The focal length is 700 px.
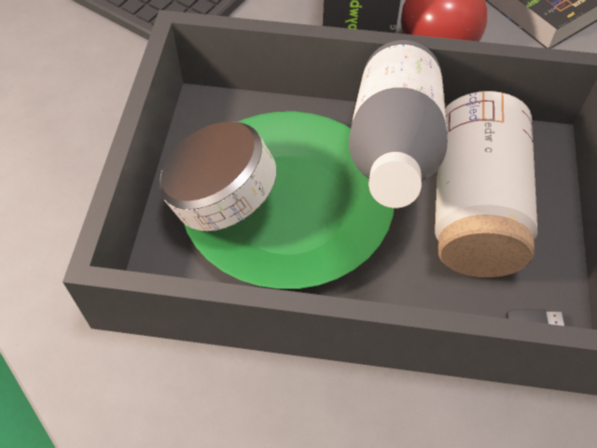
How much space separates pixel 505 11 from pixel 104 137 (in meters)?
0.407

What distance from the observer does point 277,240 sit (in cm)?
54.8

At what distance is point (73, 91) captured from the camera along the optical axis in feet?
2.096

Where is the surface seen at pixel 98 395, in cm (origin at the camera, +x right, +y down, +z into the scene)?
(-14.0, 12.0, 48.8)

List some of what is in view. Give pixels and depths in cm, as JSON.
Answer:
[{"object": "plate", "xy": [302, 210], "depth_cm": 56.3}, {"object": "jar", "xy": [487, 187], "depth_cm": 49.2}]

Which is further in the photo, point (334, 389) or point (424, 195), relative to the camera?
point (424, 195)

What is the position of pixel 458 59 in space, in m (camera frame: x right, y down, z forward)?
(0.131, -0.135, 0.571)

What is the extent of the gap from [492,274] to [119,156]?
0.290m

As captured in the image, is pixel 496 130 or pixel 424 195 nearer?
pixel 496 130

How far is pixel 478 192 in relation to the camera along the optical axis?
1.614ft

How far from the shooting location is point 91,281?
0.452m

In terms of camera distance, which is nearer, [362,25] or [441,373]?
[441,373]

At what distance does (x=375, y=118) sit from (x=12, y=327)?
1.005ft

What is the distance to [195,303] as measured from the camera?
451 mm

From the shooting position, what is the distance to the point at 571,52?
564 mm

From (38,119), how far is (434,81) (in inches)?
13.80

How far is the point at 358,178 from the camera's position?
0.572 metres

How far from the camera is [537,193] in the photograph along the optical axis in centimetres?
57.7
